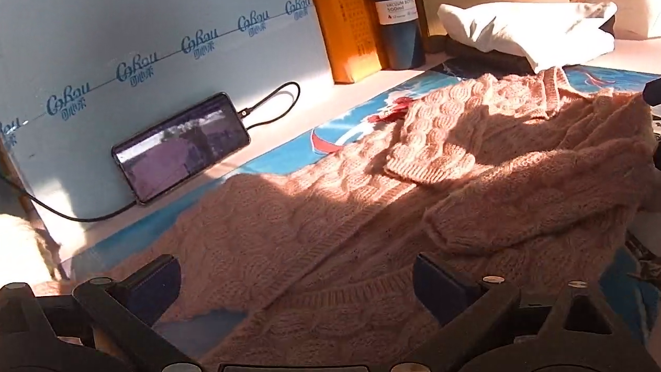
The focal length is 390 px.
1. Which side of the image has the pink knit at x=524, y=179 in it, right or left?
right
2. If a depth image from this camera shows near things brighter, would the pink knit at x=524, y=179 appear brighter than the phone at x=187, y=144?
yes
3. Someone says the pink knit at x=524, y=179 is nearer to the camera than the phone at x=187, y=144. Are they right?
yes
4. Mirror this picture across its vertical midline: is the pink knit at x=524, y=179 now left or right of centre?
left
